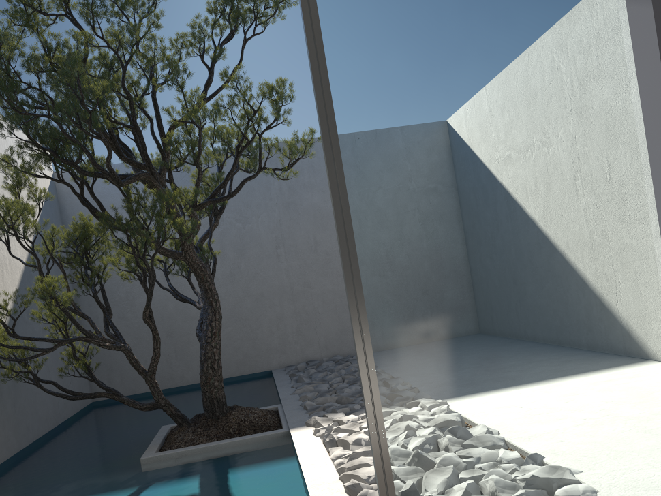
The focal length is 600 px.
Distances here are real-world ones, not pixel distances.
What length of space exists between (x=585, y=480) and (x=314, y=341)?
5.86m

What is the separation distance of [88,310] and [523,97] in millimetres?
6467

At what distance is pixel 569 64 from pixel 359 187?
69cm

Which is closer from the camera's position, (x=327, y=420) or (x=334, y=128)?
(x=334, y=128)

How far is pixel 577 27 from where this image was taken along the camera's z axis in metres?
1.73

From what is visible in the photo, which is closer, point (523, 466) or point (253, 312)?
point (523, 466)

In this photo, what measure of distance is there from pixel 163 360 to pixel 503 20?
248 inches

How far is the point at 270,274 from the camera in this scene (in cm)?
740

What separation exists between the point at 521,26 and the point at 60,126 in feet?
8.64

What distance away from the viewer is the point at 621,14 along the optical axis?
1.75 meters

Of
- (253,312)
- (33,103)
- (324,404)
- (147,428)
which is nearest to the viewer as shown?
(33,103)

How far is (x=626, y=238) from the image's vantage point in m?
1.70

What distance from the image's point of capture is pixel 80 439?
505 centimetres

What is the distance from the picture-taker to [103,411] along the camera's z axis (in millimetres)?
6421

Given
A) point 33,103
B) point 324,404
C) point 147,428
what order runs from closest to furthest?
point 33,103 < point 324,404 < point 147,428

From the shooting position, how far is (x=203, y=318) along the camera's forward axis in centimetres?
442

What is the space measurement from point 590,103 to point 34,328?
5.34 m

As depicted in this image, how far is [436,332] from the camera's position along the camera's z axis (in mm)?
1610

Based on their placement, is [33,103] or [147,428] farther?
[147,428]

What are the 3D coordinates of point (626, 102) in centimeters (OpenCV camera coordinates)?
(83, -41, 173)

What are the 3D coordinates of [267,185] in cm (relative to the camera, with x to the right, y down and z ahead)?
(-77, -76, 748)

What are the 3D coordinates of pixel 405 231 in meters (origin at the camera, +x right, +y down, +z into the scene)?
(0.20, -0.04, 1.62)

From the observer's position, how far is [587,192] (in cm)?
170
